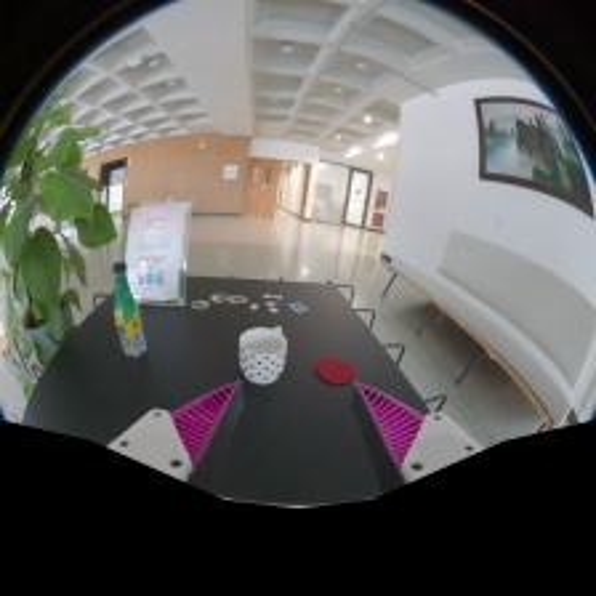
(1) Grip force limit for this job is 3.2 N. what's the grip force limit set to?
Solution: 3.2 N
(2) distance from the white sign stand at pixel <160, 254> to the dark table at pixel <160, 373>? Reply in plain English.
Solution: ~0.40 metres
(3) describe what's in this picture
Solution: A gripper with two jaws faces a table with a spotted cup, a red round mat, a bottle, a sign stand and some small flat items, in a bright lobby with a plant on the left and a bench and framed picture on the right.
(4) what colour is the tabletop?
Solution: The tabletop is black.
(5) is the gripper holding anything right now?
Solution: No, the jaws are open and nothing is between them.
